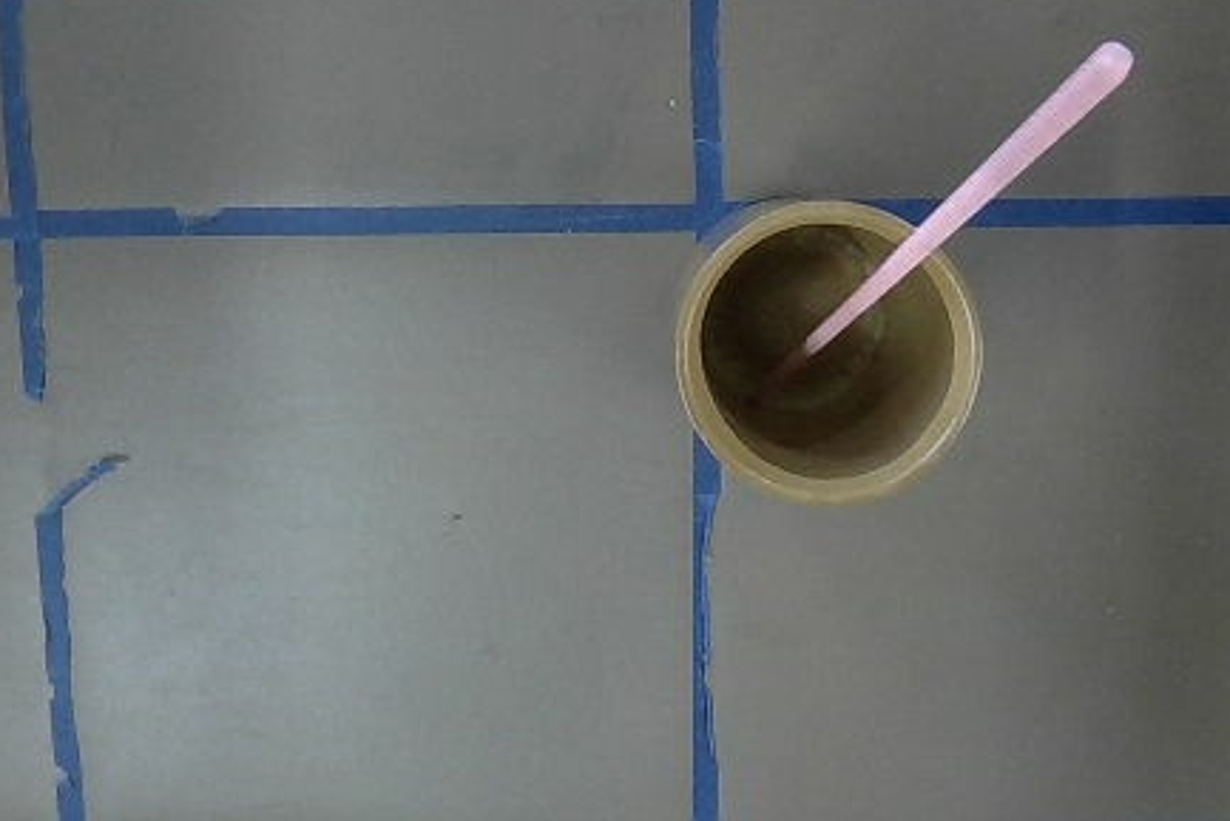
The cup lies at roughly 427 millimetres from the camera.
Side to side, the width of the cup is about 81 millimetres.
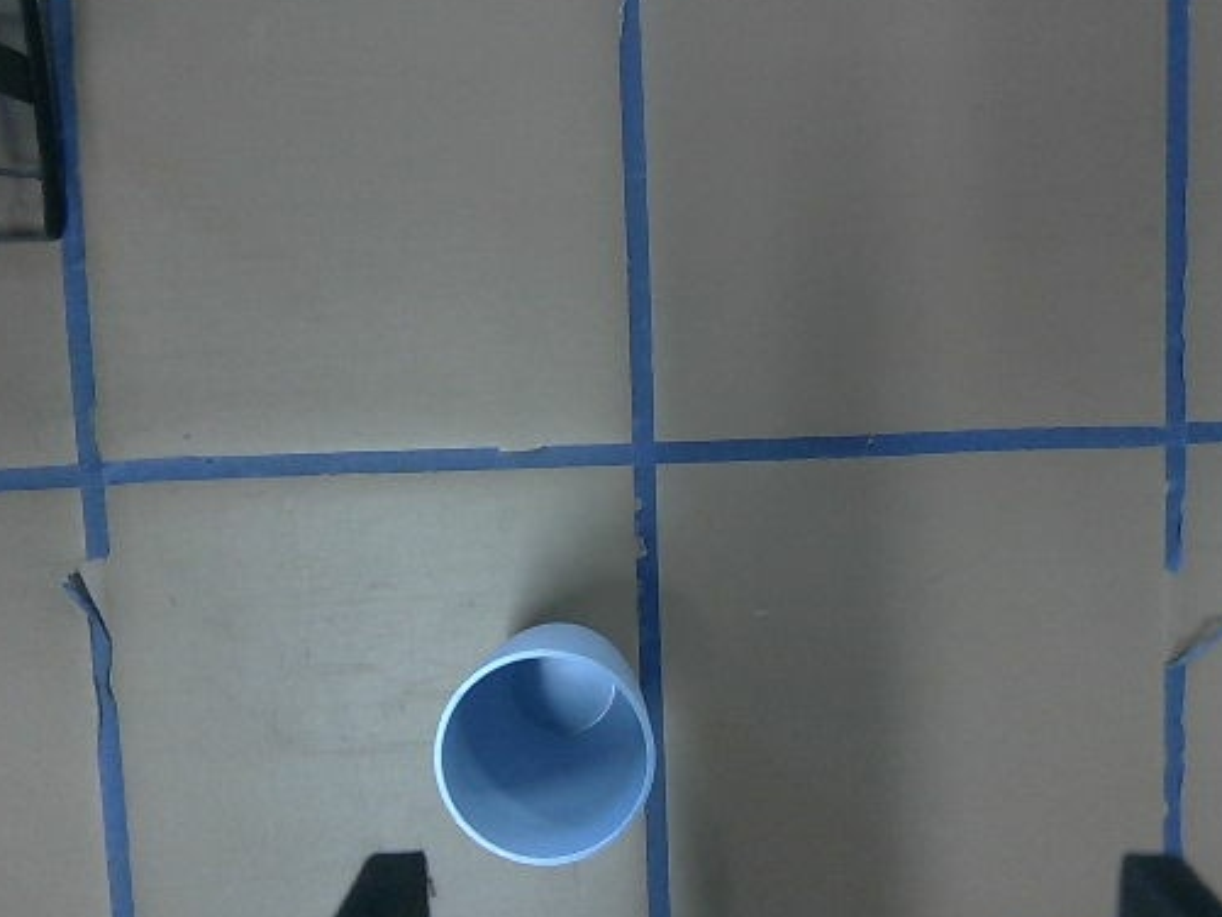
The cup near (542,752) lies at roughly 493 millimetres from the camera.
